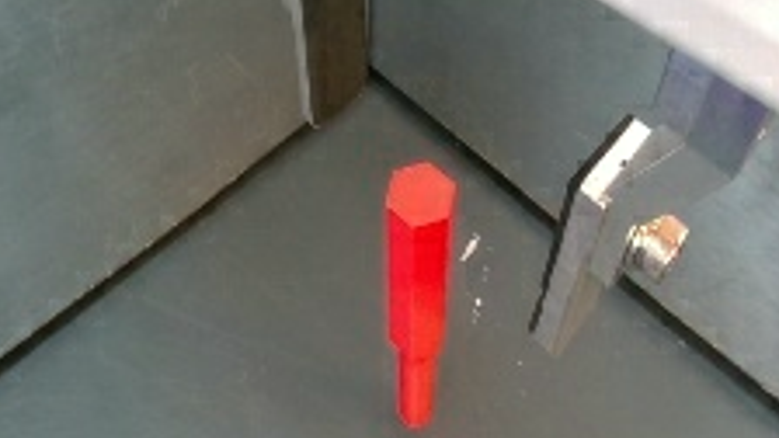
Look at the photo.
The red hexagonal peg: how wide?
1.9 cm
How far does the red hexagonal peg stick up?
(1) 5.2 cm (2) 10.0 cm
2
